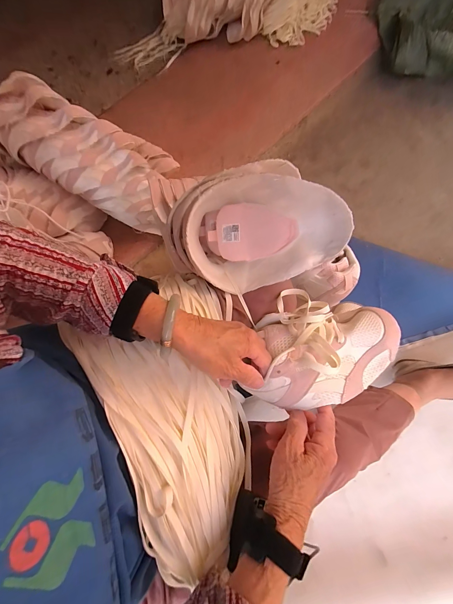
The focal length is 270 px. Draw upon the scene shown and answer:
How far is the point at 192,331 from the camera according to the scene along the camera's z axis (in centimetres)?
26.5

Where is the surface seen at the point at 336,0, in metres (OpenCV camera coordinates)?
(0.415, -1.142, 1.037)

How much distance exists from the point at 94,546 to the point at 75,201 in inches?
26.62

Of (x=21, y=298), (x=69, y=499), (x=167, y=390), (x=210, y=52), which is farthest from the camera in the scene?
(x=210, y=52)

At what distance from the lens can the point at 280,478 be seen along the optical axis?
0.275m

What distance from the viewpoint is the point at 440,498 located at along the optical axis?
646 mm

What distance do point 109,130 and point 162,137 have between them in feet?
1.128

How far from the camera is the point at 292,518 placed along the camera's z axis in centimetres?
25.6

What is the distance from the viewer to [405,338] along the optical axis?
0.730 m

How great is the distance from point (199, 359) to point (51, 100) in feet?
1.997

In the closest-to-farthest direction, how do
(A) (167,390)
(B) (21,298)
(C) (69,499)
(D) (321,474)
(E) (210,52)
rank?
(C) (69,499) → (B) (21,298) → (D) (321,474) → (A) (167,390) → (E) (210,52)

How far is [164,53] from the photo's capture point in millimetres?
1006

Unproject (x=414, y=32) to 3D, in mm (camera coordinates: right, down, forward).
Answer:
(596, -856, 870)

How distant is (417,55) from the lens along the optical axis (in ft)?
2.934

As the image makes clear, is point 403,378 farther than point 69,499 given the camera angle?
Yes

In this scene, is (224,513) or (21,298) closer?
(21,298)

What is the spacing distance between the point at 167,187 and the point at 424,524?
90.3 centimetres

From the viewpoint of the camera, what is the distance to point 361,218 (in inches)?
33.35

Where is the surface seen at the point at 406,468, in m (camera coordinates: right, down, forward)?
(0.442, 0.409, 0.672)

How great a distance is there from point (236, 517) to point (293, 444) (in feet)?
0.359

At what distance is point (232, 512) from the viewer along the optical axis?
0.308m

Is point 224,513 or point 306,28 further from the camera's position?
point 306,28

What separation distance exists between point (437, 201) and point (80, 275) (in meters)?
1.036
